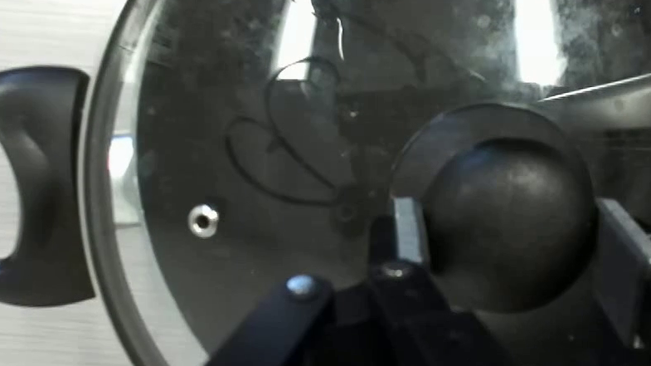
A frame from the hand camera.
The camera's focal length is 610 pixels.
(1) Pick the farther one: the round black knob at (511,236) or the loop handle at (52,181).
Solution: The loop handle
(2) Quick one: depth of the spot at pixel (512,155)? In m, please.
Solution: Approximately 0.151 m
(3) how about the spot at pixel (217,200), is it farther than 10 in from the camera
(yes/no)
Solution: No
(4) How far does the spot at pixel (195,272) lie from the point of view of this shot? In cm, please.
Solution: Approximately 21.0 cm
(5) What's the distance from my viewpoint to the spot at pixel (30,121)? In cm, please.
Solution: Approximately 21.3 cm
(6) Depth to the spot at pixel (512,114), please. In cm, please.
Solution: Approximately 16.3 cm
